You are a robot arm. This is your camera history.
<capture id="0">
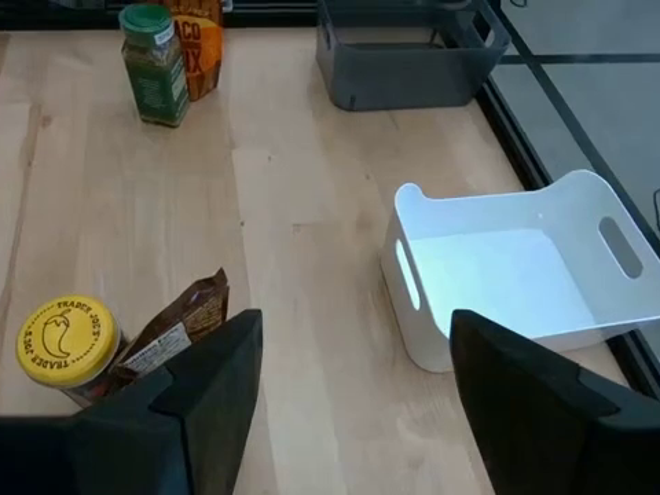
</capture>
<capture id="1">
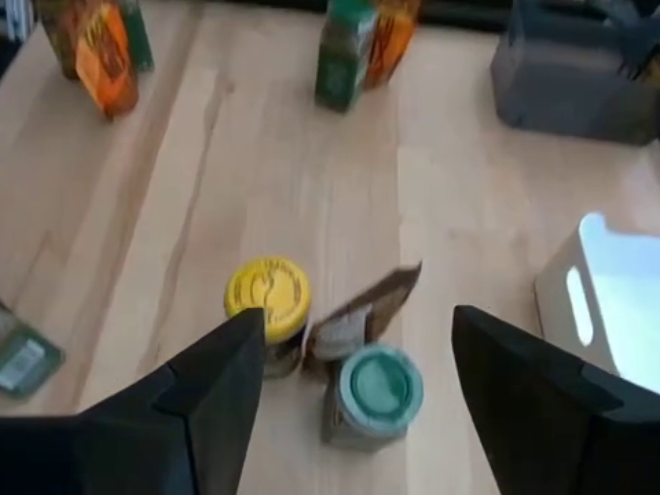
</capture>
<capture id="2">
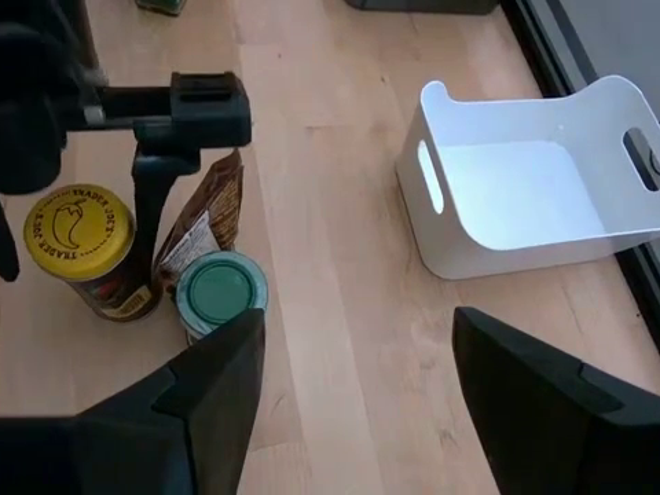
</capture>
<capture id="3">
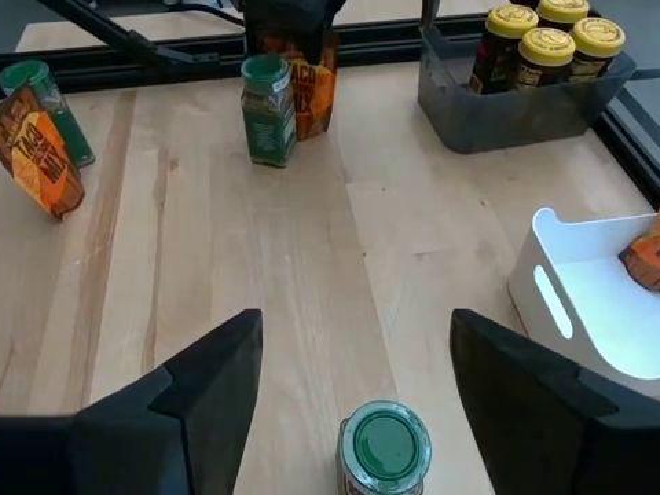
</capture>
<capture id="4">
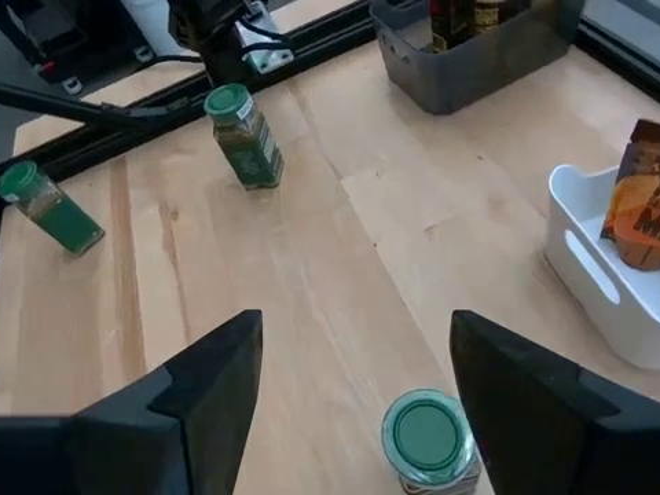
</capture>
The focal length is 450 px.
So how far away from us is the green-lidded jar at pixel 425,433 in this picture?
217 mm.
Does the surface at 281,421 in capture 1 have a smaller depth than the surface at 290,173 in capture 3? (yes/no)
Yes.
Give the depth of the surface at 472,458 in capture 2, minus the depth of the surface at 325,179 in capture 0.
-139 mm.
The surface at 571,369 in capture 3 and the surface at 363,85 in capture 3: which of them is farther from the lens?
The surface at 363,85 in capture 3.
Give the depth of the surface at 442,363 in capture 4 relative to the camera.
340 mm.
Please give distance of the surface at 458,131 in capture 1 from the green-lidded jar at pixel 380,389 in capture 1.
341 mm.
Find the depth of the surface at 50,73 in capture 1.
464 mm.
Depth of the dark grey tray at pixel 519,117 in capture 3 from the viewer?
465 mm.
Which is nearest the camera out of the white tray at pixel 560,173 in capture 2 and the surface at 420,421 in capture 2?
The surface at 420,421 in capture 2.
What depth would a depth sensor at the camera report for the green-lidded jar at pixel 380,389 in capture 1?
230 mm.
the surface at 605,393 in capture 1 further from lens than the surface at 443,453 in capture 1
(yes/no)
No.
